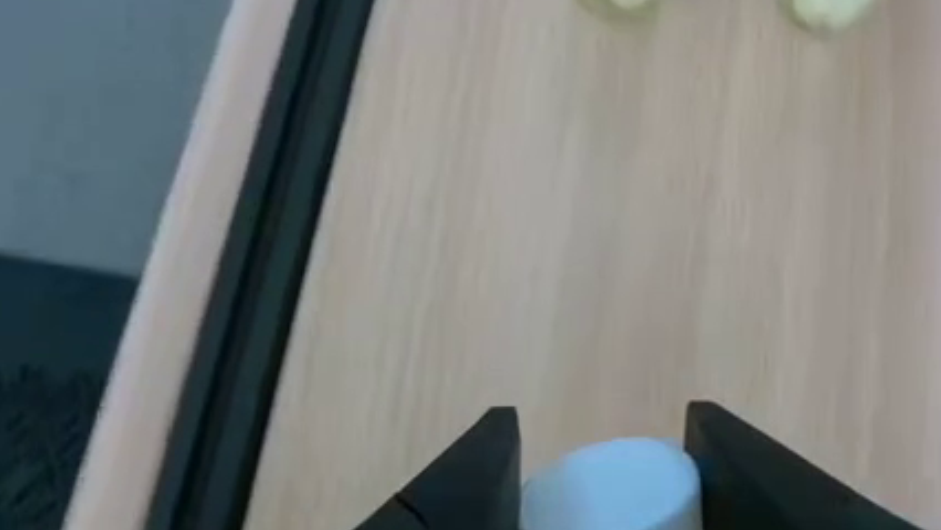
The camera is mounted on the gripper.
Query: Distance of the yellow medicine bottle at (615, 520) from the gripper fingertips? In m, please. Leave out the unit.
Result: 0.020
